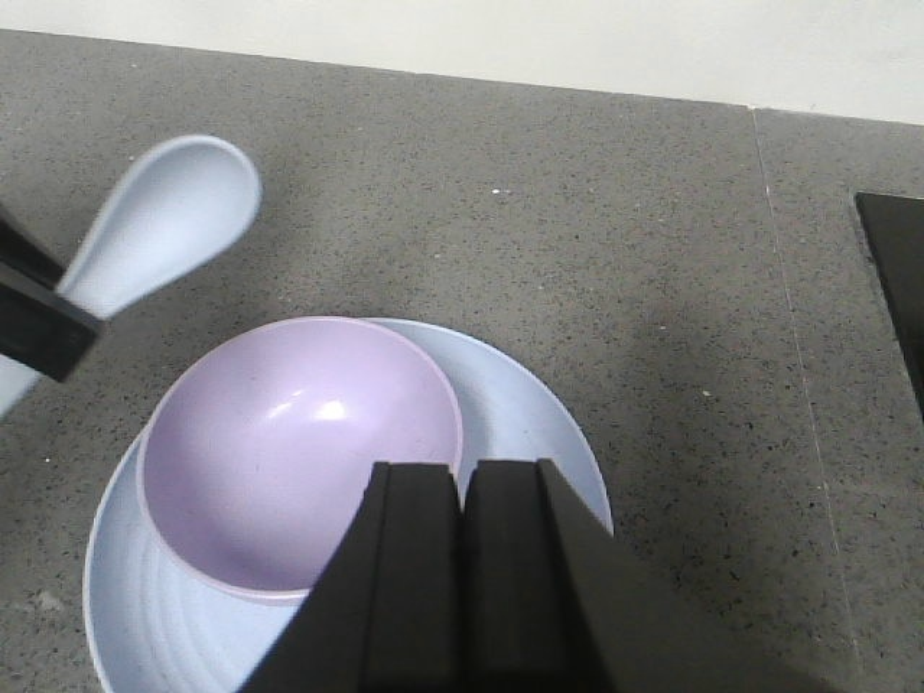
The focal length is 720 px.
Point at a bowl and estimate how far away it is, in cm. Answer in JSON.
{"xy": [264, 441], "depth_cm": 34.5}
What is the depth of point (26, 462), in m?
0.356
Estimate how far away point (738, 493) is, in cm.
35.7
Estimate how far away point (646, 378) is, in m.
0.400
